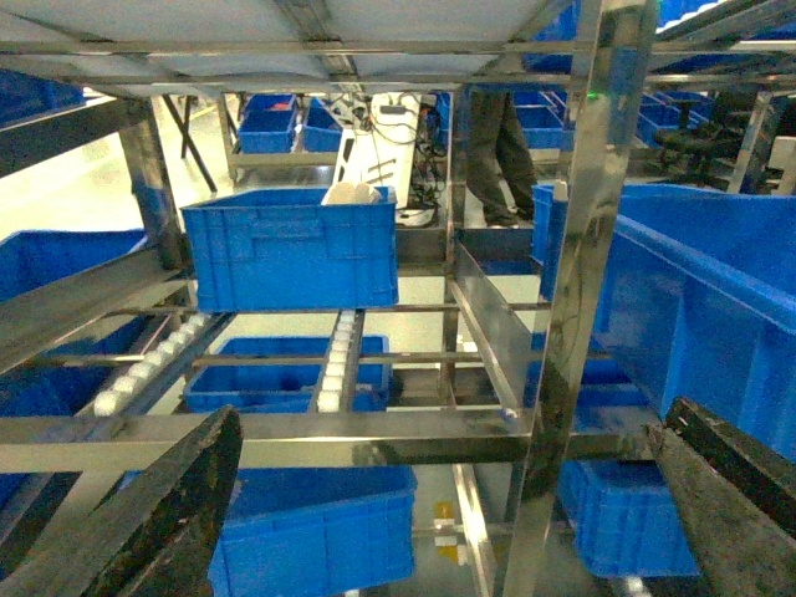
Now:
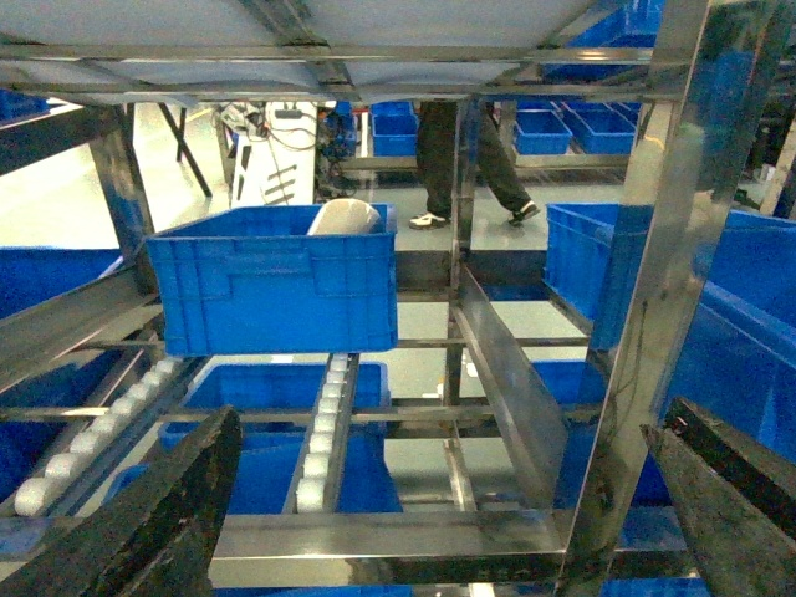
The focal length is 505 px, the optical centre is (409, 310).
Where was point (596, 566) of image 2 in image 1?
[555, 447]
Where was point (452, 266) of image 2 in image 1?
[447, 243]
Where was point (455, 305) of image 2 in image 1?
[451, 278]
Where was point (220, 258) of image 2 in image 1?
[246, 224]
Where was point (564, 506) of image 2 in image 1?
[530, 406]
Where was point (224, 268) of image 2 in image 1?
[249, 233]
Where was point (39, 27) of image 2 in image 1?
[119, 29]
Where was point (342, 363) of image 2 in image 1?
[350, 317]
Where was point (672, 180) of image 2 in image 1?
[588, 132]
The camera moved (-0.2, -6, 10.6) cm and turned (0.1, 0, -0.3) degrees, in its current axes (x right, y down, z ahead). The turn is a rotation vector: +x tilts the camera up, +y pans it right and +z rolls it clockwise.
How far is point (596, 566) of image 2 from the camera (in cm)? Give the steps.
Match in image 1: (555, 447)
Lens distortion: small
Without the rotation = (555, 447) rotated by (-0.1, 0, 0.3) degrees = (554, 449)
Disparity in y = 449 - 566 = -117 px
Pixels from centre = 449 - 310 = 139 px
Depth = (focal length * move down - pixels from centre * move ahead) / disparity = (505 * (-6) - 139 * 10.6) / (-117) = (-3030 - 1473.4) / (-117) = -4503.4 / (-117) = 38.5 cm
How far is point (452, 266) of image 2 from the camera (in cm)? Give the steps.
Match in image 1: (447, 243)
Lens distortion: small
Without the rotation = (447, 243) rotated by (-0.1, 0, 0.3) degrees = (447, 244)
Disparity in y = 244 - 266 = -22 px
Pixels from centre = 244 - 310 = -66 px
Depth = (focal length * move down - pixels from centre * move ahead) / disparity = (505 * (-6) - (-66) * 10.6) / (-22) = (-3030 - (-699.6)) / (-22) = -2330.4 / (-22) = 105.9 cm
